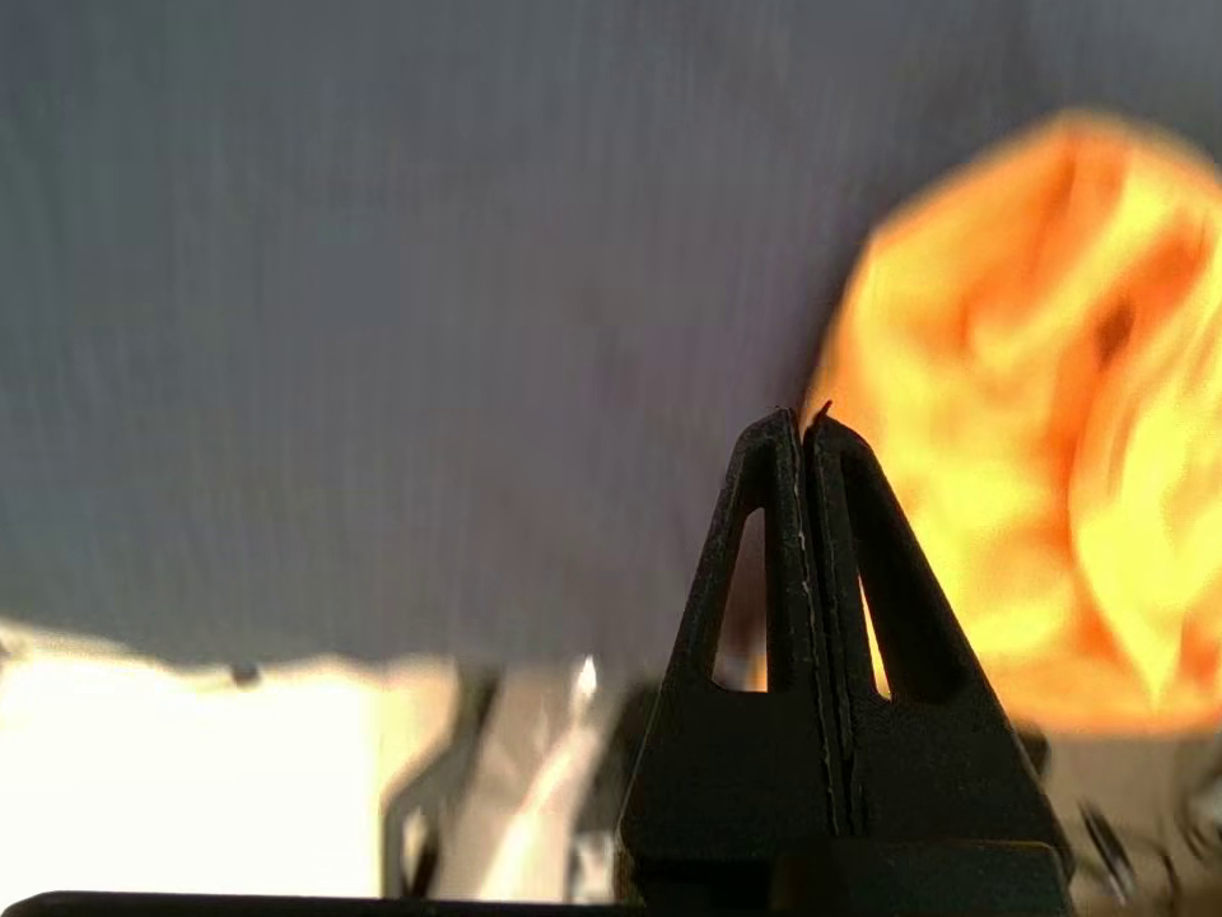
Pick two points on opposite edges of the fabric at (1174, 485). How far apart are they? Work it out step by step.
True span ≈ 17.2 cm
Opposite edges: (1174, 142), (1174, 726)
Span in the image = 726 − 142 = 584 px
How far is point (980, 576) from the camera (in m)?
0.238
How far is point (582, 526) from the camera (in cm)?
21.4
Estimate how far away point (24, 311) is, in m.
0.165
